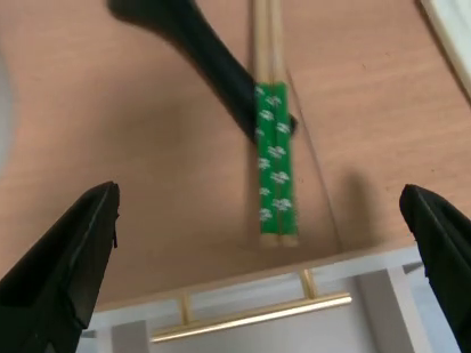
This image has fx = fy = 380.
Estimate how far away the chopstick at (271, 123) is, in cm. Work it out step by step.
True size ≈ 1.4 cm
Edges: (258, 124), (289, 122)
Apparent size = √((289 − 258)² + (124 − 122)²) = 31 px
Depth = focal length × true size / apparent size = 380 × 1.4 / 31 = 17.2 cm
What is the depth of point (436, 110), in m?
0.174
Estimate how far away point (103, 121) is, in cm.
19.5
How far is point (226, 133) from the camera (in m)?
0.183
